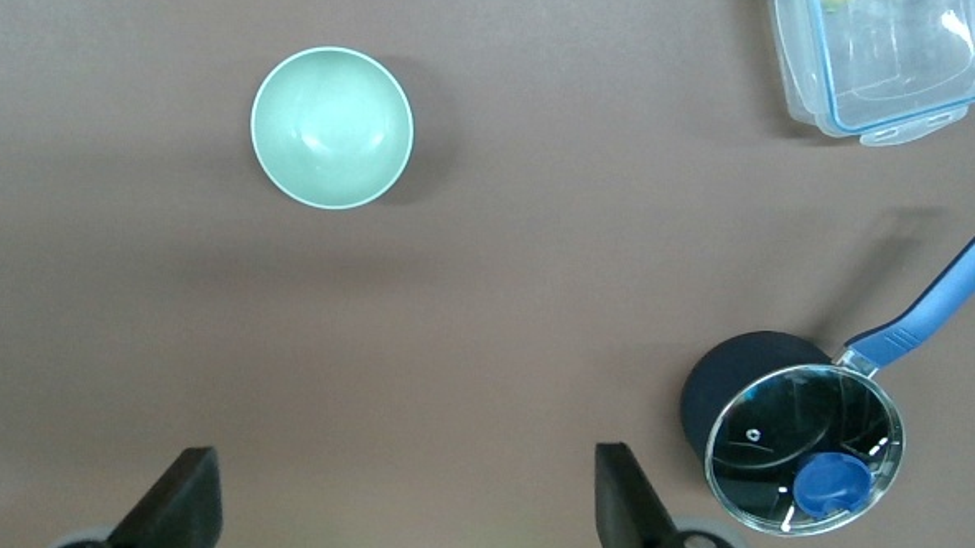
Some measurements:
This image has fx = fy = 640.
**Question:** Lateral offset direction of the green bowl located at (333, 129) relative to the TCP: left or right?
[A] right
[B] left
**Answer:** [B] left

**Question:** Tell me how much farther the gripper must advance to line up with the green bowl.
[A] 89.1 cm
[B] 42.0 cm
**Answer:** [B] 42.0 cm

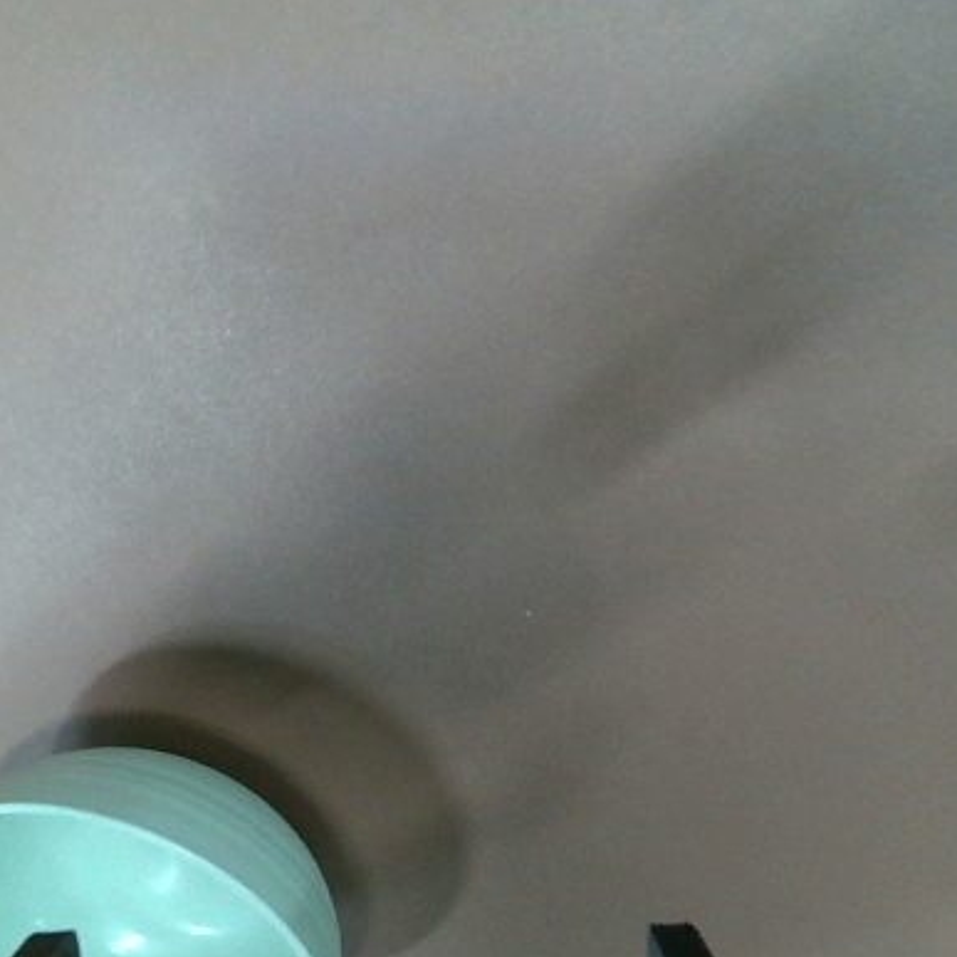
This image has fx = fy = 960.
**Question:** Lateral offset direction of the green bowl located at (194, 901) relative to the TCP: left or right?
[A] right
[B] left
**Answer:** [B] left

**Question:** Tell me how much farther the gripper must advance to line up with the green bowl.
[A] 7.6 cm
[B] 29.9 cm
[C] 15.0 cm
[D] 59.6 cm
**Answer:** [C] 15.0 cm

